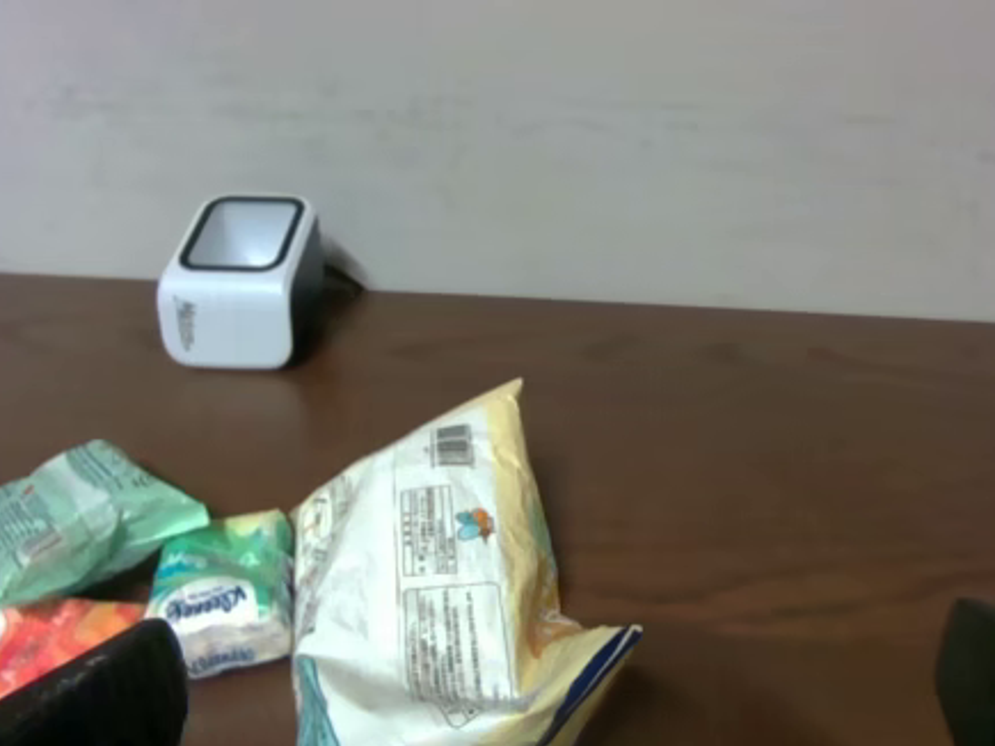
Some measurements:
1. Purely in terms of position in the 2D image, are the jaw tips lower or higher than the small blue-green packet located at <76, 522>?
Lower
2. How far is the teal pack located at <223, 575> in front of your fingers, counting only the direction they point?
16.0 cm
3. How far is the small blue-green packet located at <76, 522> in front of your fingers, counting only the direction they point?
18.1 cm
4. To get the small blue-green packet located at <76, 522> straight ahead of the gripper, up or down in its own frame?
Down
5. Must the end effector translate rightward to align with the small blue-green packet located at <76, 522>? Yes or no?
No
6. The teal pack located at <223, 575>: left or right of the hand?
Left
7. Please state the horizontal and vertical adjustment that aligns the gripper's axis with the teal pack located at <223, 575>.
12.5 cm to the left and 10.6 cm down
